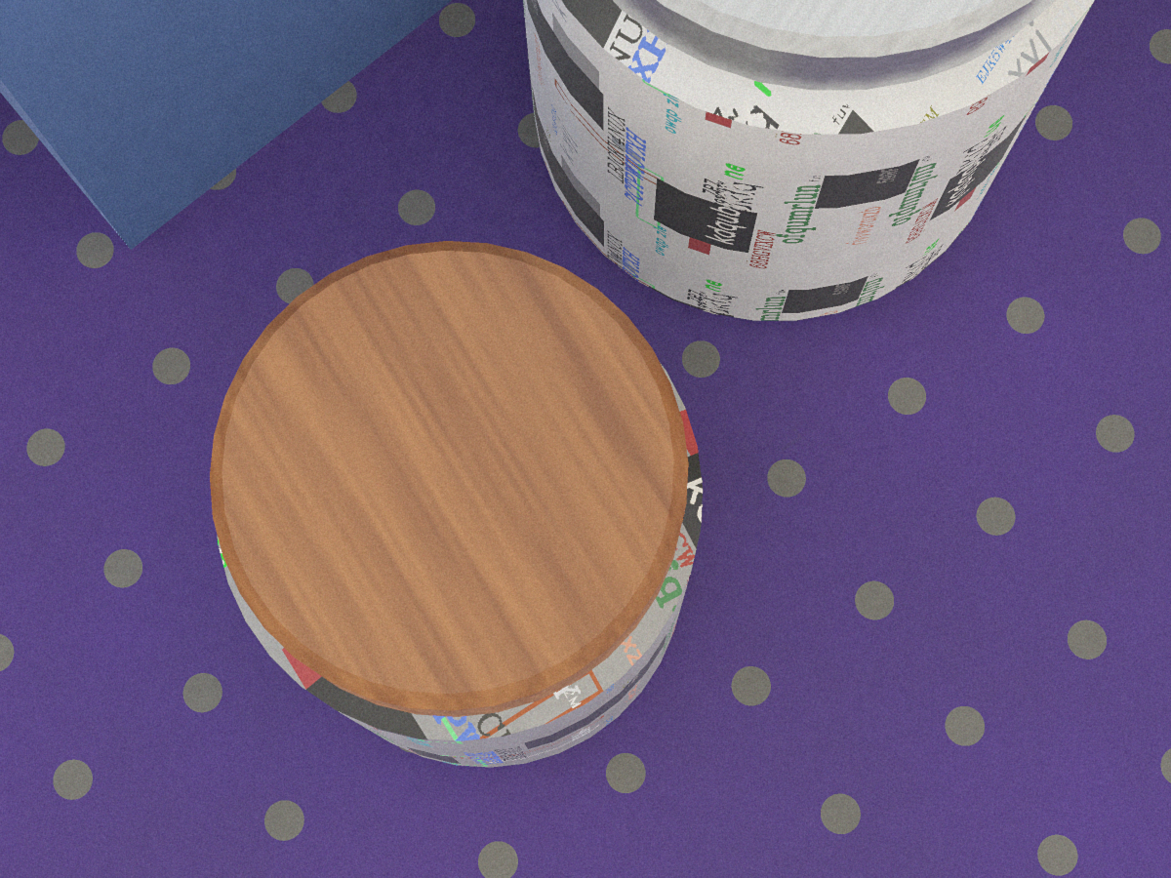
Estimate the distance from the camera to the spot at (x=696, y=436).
366 millimetres
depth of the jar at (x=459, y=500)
264 millimetres
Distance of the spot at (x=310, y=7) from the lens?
345 millimetres
